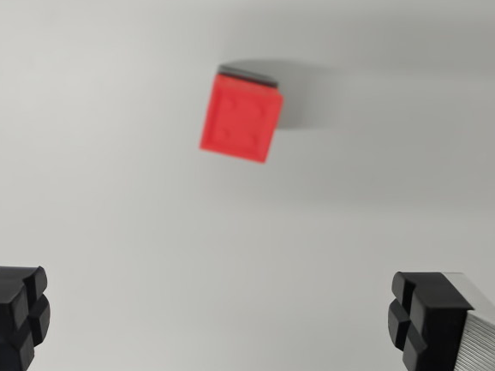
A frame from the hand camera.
> Depth estimate for the red cube, please. Round it.
0.33m
> What width must the gripper clear to close on the red cube? Round it.
0.06m
